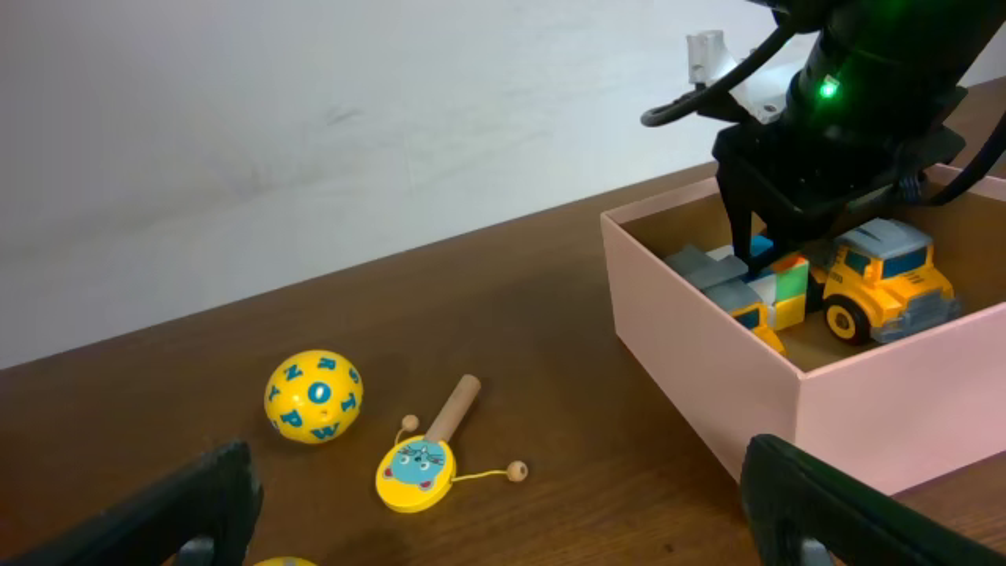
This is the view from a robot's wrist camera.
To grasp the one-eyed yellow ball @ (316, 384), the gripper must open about 6.3 centimeters.
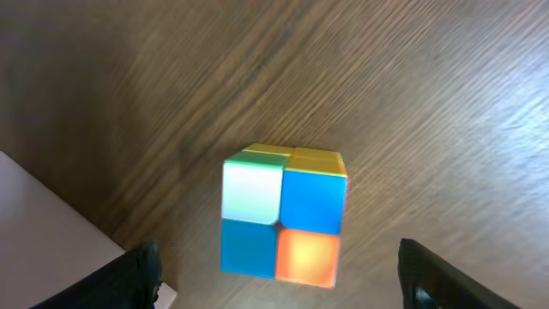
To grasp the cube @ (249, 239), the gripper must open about 2.3 centimeters.
